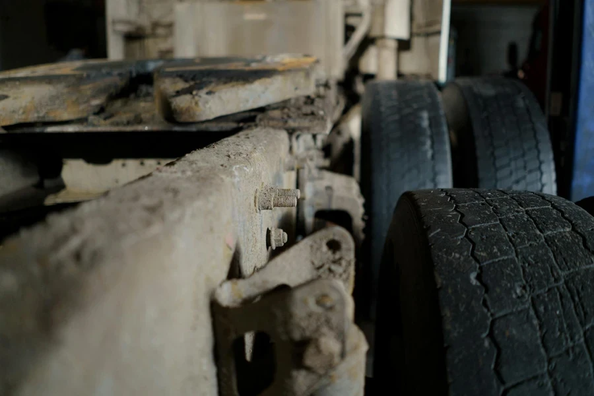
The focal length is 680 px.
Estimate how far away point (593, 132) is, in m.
2.118
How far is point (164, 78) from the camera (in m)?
1.613
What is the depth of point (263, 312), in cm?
107.4
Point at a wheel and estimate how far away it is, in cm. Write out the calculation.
Position in the image: (398, 154)
Endpoints: (372, 311), (414, 81)
Size in pixels = √((414 − 372)² + (311 − 81)²) = 234 px
Real size ≈ 69.8 cm
Depth = focal length × real size / size in pixels = 680 × 69.8 / 234 = 202.8 cm
